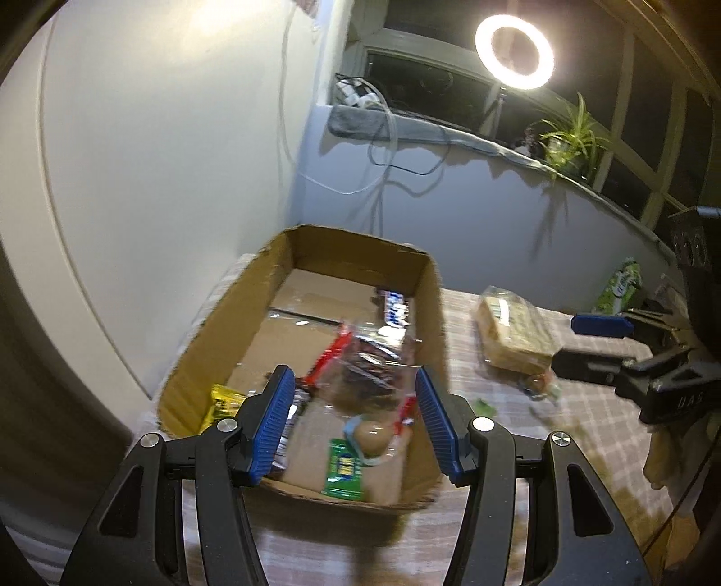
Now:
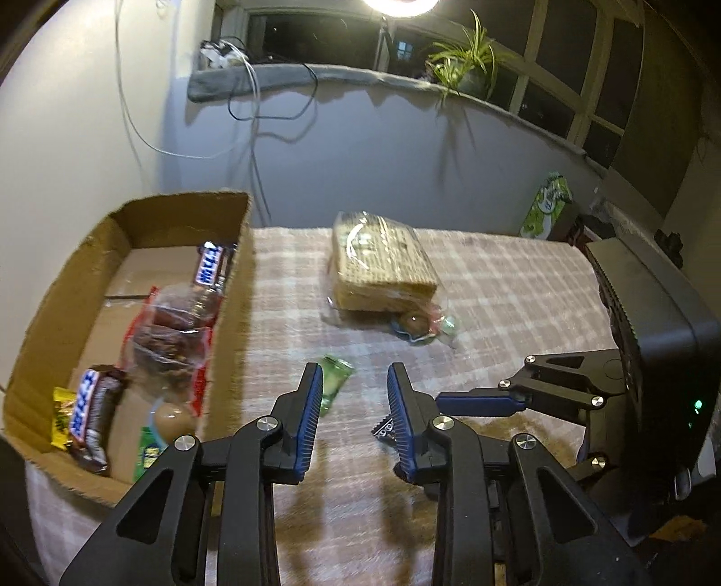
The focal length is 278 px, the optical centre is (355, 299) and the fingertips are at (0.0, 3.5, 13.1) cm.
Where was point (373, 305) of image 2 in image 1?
[515, 366]
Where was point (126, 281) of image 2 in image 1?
[296, 299]
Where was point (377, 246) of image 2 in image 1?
[524, 322]
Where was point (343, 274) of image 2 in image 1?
[505, 341]
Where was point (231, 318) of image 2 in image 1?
[433, 362]
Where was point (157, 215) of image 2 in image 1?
[330, 245]
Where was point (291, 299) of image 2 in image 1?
[451, 350]
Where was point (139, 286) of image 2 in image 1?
[313, 308]
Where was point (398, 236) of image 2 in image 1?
[532, 315]
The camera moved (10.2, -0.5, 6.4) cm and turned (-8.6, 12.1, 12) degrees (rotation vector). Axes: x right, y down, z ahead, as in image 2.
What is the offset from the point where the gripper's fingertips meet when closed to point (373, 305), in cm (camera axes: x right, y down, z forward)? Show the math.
In image 1: (515, 366)
Lens distortion: too large to triangulate
Estimated depth: about 21.8 cm
Right of the camera = (x - centre x) * depth / focal length = (373 - 355) * 21.8 / 278 = 1.4 cm
Down from the camera = (y - centre y) * depth / focal length = (305 - 299) * 21.8 / 278 = 0.5 cm
Offset = (right, down, depth) - fingertips = (1.4, 0.5, 21.8) - (0.0, 3.5, 13.1) = (1.4, -3.0, 8.7) cm
If I closed now, would that point be between the fingertips? no
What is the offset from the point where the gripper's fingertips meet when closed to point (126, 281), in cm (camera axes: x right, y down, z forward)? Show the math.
In image 1: (296, 299)
Lens distortion: too large to triangulate
Estimated depth: about 20.9 cm
Right of the camera: about -23.0 cm
Down from the camera: about -1.9 cm
Offset = (right, down, depth) - fingertips = (-23.0, -1.9, 20.9) - (0.0, 3.5, 13.1) = (-23.0, -5.4, 7.8) cm
If I closed now, would that point be between the fingertips? no
